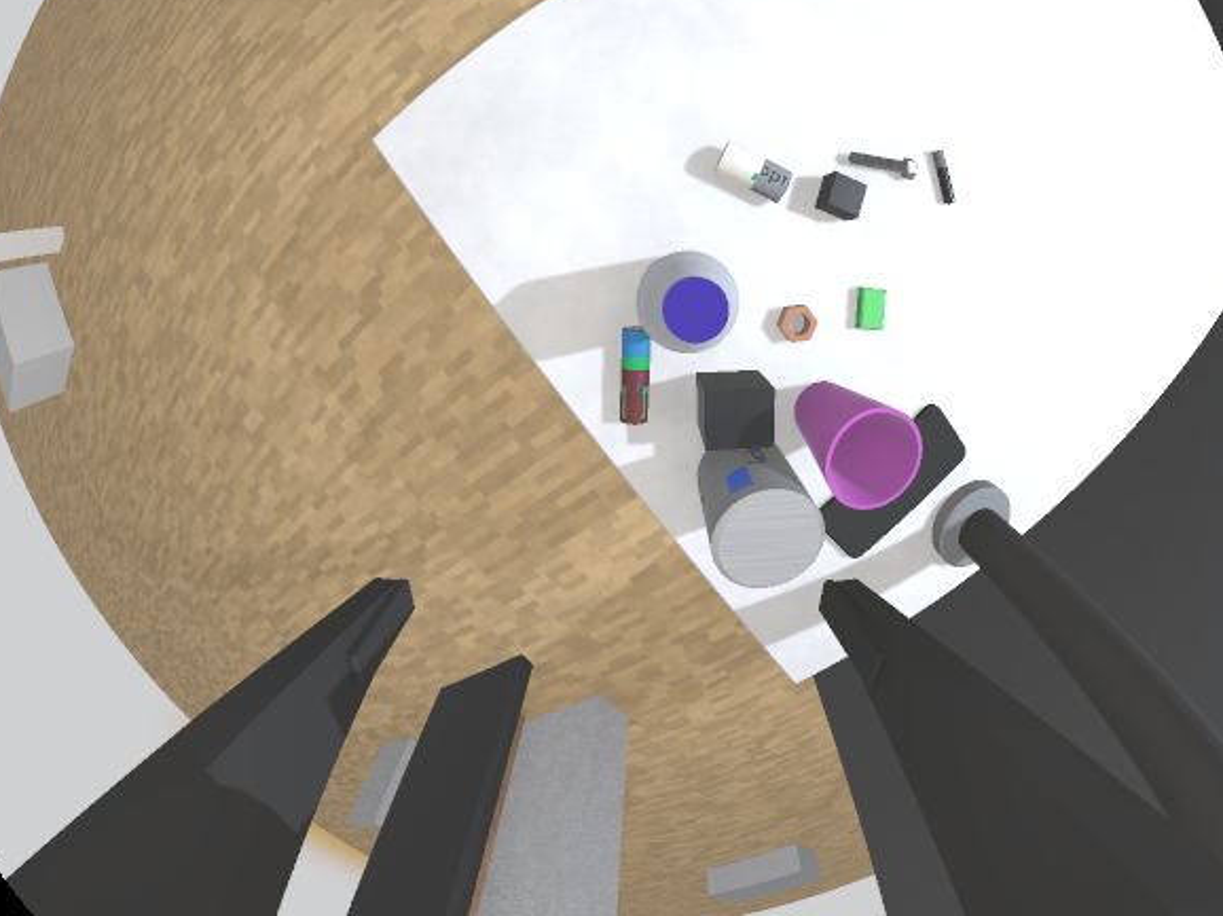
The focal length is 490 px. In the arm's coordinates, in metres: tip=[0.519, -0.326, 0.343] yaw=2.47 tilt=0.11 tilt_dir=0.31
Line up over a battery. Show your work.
Battery: at (635, 375)
Where the gripper would land: (640, 353)
Error right in the image ≈ -0.003 m
Error up in the image ≈ -0.017 m
Image right, in the arm's axes = (cos(yaw), sin(yaw)) = (cos(2.47), sin(2.47)) = (-0.783, 0.622)
Image up, in the arm's axes = (-sin(yaw), cos(yaw)) = (-0.622, -0.783)
Move = error right × image right + error up × image up = -0.003 × (-0.783, 0.622) + (-0.017) × (-0.622, -0.783) = (0.013, 0.011) m
Goal = tip + move = (0.519, -0.326) + (0.013, 0.011) = (0.532, -0.315) m
Length of the move = √(0.013² + 0.011²) = 0.017 m
Lined up before moving (within 0.02 m)? 0.017 < 0.02, so yes
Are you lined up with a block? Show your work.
Block: at (735, 409)
Where the gripper would land: (640, 353)
Error right in the image ≈ 0.063 m
Error up in the image ≈ -0.029 m
Image right, in the arm's axes = (cos(yaw), sin(yaw)) = (cos(2.47), sin(2.47)) = (-0.783, 0.622)
Image up, in the arm's axes = (-sin(yaw), cos(yaw)) = (-0.622, -0.783)
Move = error right × image right + error up × image up = 0.063 × (-0.783, 0.622) + (-0.029) × (-0.622, -0.783) = (-0.031, 0.062) m
Goal = tip + move = (0.519, -0.326) + (-0.031, 0.062) = (0.488, -0.264) m
Length of the move = √((-0.031)² + 0.062²) = 0.069 m
Lined up (within 0.02 m)? 0.069 ≥ 0.02, so no
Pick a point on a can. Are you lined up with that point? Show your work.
Can: at (758, 517)
Where the gripper would land: (640, 353)
Error right in the image ≈ 0.073 m
Error up in the image ≈ -0.080 m
Image right, in the arm's axes = (cos(yaw), sin(yaw)) = (cos(2.47), sin(2.47)) = (-0.783, 0.622)
Image up, in the arm's axes = (-sin(yaw), cos(yaw)) = (-0.622, -0.783)
Move = error right × image right + error up × image up = 0.073 × (-0.783, 0.622) + (-0.080) × (-0.622, -0.783) = (-0.007, 0.108) m
Goal = tip + move = (0.519, -0.326) + (-0.007, 0.108) = (0.512, -0.218) m
Length of the move = √((-0.007)² + 0.108²) = 0.108 m
Lined up (within 0.02 m)? 0.108 ≥ 0.02, so no
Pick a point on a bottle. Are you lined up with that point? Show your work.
Bottle: at (688, 301)
Where the gripper would land: (640, 353)
Error right in the image ≈ 0.022 m
Error up in the image ≈ 0.047 m
Image right, in the arm's axes = (cos(yaw), sin(yaw)) = (cos(2.47), sin(2.47)) = (-0.783, 0.622)
Image up, in the arm's axes = (-sin(yaw), cos(yaw)) = (-0.622, -0.783)
Move = error right × image right + error up × image up = 0.022 × (-0.783, 0.622) + 0.047 × (-0.622, -0.783) = (-0.046, -0.023) m
Goal = tip + move = (0.519, -0.326) + (-0.046, -0.023) = (0.473, -0.349) m
Length of the move = √((-0.046)² + (-0.023)²) = 0.051 m
Lined up (within 0.02 m)? 0.051 ≥ 0.02, so no
